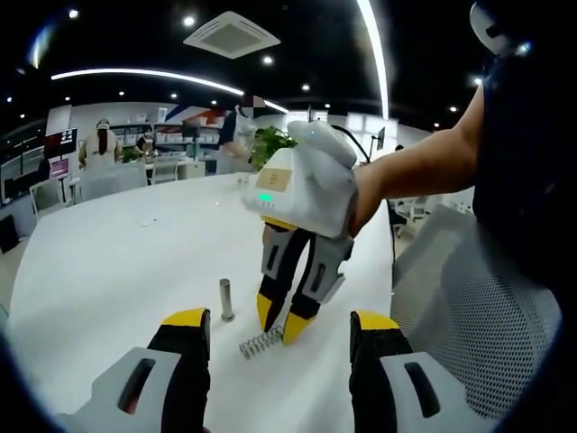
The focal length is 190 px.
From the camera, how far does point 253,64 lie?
284.7cm

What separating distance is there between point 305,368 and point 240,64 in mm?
4445

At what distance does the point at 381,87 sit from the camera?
108.09 inches

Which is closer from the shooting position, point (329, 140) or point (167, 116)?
point (329, 140)

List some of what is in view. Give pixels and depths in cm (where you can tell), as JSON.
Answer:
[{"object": "mesh chair", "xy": [469, 316]}, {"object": "spring", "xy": [262, 343], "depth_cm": 17.6}]

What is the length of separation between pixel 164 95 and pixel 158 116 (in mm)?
625

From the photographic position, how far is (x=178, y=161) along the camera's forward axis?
2725mm

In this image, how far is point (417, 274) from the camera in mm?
275

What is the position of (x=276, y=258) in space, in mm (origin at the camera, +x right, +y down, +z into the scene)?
(-9, 34, 185)

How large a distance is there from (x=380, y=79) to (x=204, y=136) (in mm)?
4258

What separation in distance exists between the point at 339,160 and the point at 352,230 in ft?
0.25

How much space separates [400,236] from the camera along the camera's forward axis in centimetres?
275.4

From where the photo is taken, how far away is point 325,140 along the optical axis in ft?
0.32

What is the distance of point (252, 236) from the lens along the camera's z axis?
0.43 meters

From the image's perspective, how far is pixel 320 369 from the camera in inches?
5.90

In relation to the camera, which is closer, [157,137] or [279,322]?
[279,322]

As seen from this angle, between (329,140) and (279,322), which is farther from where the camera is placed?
(279,322)

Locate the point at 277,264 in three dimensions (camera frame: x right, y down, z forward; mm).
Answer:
(-8, 40, 183)
